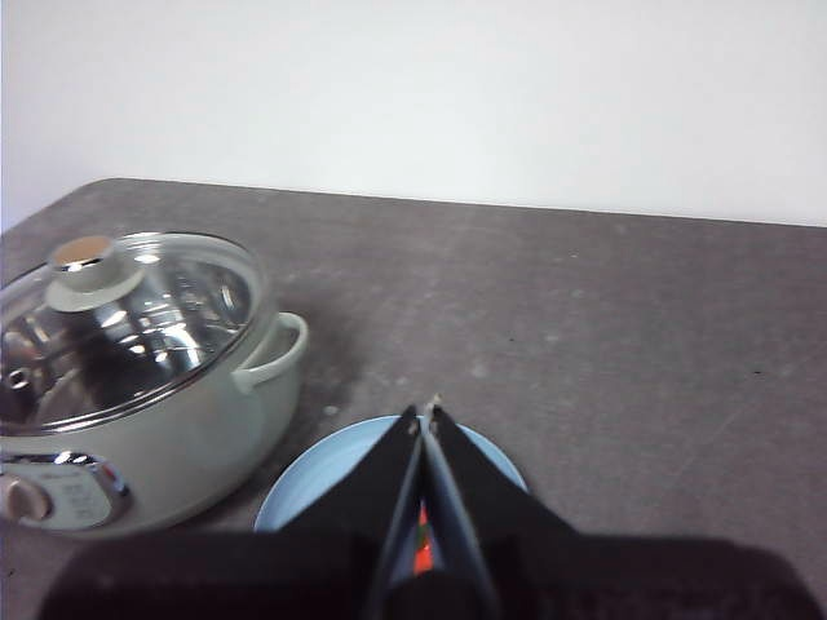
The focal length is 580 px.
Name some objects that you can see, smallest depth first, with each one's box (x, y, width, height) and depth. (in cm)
- blue plate: [255, 416, 272, 115]; 47.3 cm
- glass pot lid: [0, 232, 264, 203]; 50.8 cm
- electric cooking pot: [0, 232, 309, 304]; 53.8 cm

